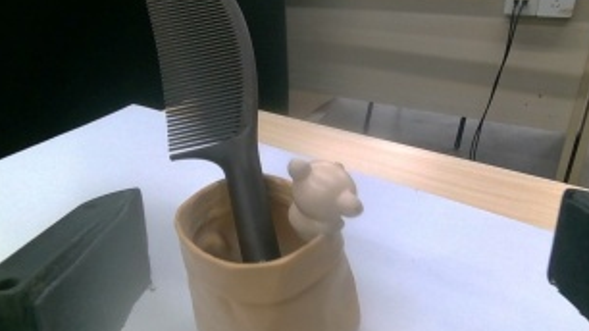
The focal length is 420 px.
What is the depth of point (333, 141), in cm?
45.5
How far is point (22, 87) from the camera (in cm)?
72.2
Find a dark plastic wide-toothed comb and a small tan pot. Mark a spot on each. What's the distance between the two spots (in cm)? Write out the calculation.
Dark plastic wide-toothed comb: pixel (197, 20), depth ≈ 21.5 cm
Small tan pot: pixel (278, 314), depth ≈ 17.1 cm
Difference in the image plane ≈ 14.4 cm
Depth difference = 21.5 − 17.1 = 4.4 cm
Distance = √(difference in the image plane² + depth difference²) = √(14.4² + 4.4²) = 15.1 cm
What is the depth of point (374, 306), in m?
0.235
